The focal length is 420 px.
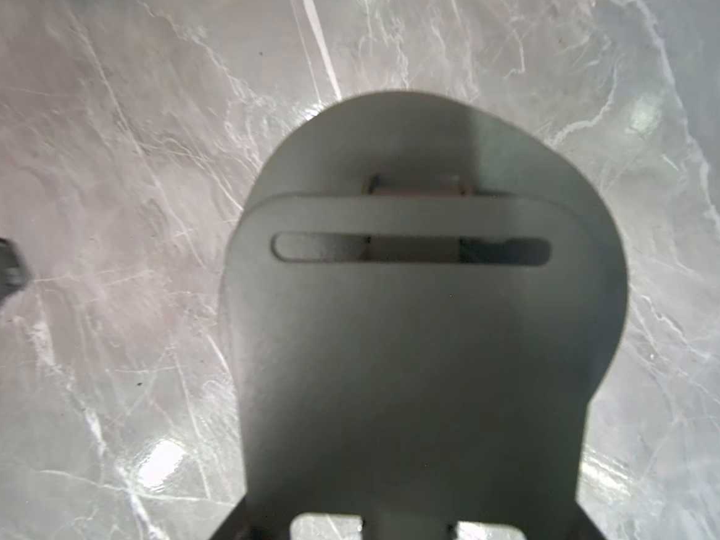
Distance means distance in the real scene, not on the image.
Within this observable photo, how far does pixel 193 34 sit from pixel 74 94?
0.261 ft

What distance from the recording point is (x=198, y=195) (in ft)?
0.759

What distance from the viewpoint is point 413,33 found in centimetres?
18.8

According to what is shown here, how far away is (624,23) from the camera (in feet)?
0.529

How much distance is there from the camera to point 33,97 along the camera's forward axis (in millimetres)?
257

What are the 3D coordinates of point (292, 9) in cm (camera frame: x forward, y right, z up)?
(20.5, -3.2, 11.8)

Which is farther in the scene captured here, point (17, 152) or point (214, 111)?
point (17, 152)

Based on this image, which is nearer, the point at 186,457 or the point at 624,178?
the point at 624,178

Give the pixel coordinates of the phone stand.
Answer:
[405,347]

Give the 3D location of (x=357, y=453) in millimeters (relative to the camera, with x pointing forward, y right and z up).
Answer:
(79, 0, -32)

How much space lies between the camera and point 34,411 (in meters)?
0.282

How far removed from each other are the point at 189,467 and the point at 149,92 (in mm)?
194

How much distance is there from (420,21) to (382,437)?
17.6 centimetres

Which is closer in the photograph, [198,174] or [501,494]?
[501,494]

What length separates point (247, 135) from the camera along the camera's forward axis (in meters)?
0.219

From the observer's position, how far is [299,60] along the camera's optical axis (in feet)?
0.677

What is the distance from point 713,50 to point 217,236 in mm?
242

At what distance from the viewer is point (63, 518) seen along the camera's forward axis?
285 mm
